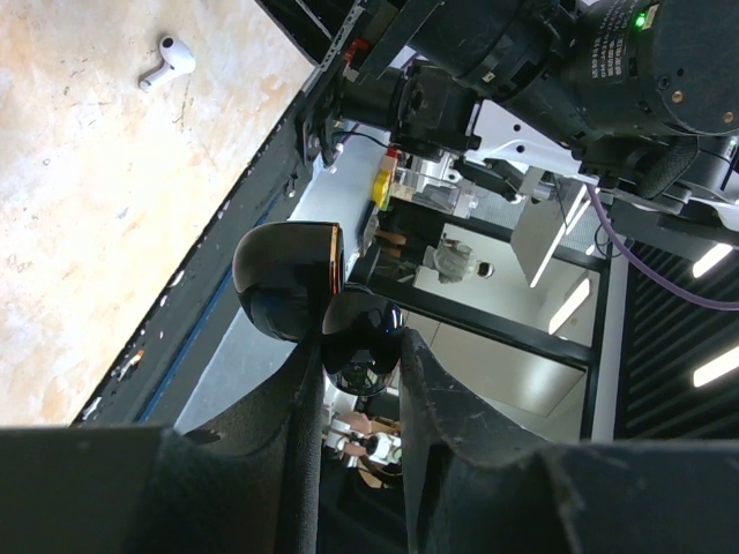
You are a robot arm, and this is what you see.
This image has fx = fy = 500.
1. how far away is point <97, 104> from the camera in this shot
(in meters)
Approx. 0.208m.
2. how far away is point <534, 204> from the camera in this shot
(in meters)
Approx. 1.257m.
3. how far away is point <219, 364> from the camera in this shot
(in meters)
Approx. 0.449m.
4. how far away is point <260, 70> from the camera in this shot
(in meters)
Approx. 0.347m.
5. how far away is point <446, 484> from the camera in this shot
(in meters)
Approx. 0.066m.
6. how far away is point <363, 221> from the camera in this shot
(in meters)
Approx. 0.969m.
